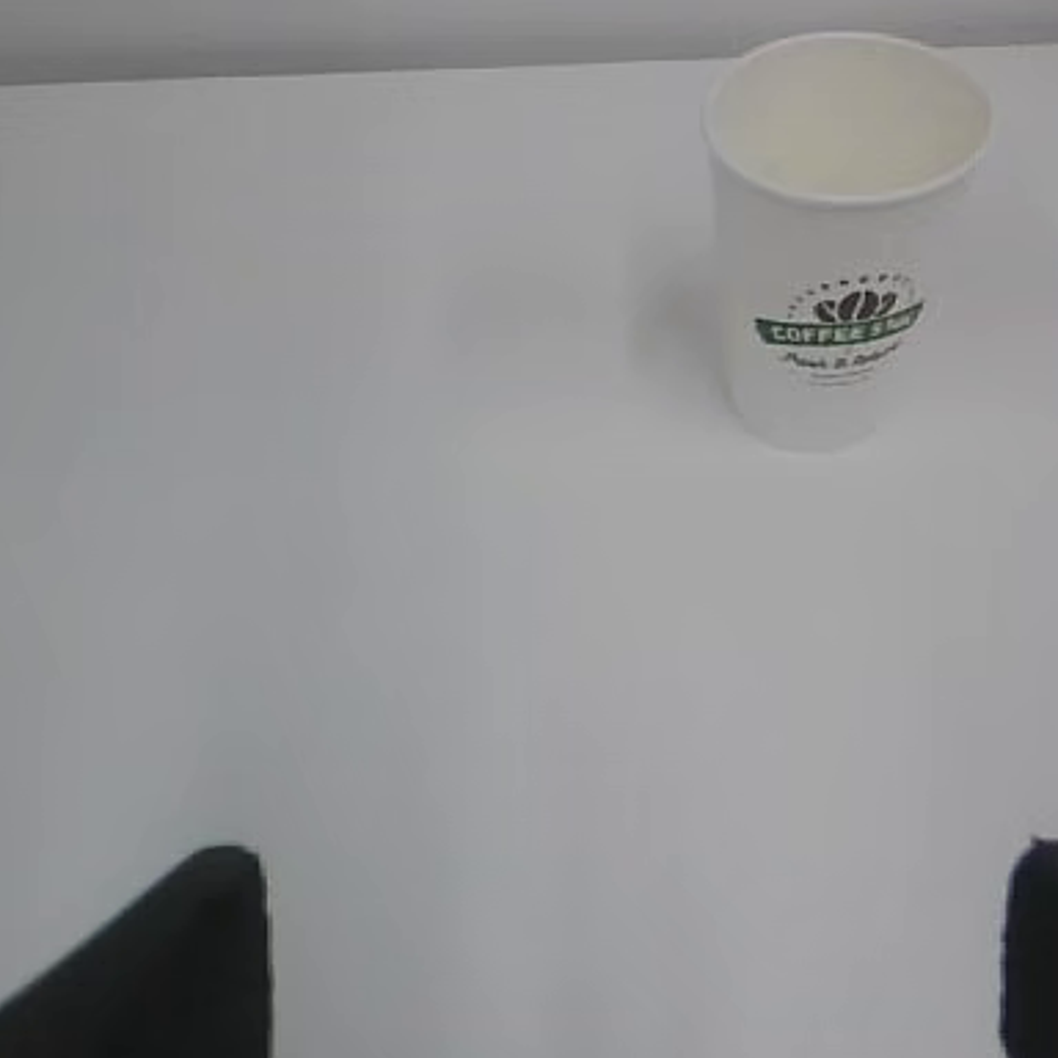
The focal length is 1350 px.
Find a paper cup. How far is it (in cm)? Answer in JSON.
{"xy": [847, 232], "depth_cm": 36.3}
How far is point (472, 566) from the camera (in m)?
0.421
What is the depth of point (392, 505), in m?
0.437
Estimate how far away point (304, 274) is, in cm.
51.2
